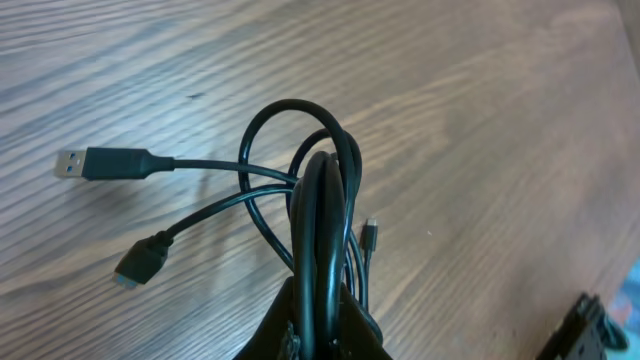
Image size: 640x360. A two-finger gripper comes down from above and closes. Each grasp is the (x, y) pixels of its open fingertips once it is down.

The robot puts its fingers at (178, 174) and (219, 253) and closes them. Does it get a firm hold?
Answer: Yes

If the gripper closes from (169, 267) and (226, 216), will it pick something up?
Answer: No

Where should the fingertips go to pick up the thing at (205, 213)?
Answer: [[186, 192], [213, 233]]

